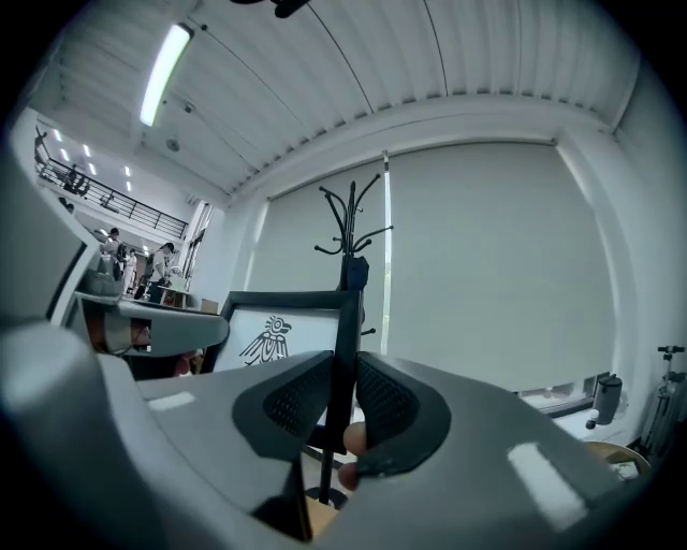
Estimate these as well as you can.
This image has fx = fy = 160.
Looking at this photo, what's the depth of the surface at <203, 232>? 4.24 m.
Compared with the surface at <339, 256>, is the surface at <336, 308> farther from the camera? no
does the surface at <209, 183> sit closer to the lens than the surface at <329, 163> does no
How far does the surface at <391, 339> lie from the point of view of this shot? Roughly 0.94 m from the viewpoint.
